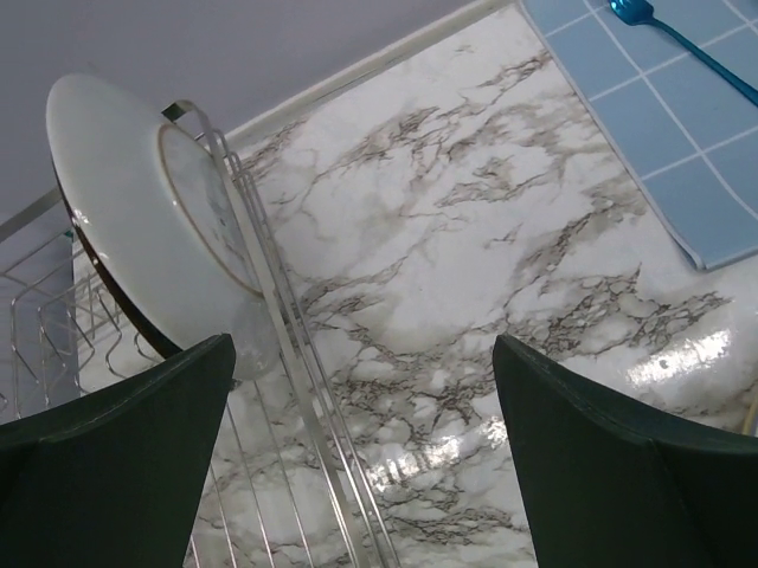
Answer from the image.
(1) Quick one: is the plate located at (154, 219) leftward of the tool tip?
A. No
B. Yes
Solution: B. Yes
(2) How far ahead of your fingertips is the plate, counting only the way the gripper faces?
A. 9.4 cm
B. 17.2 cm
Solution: A. 9.4 cm
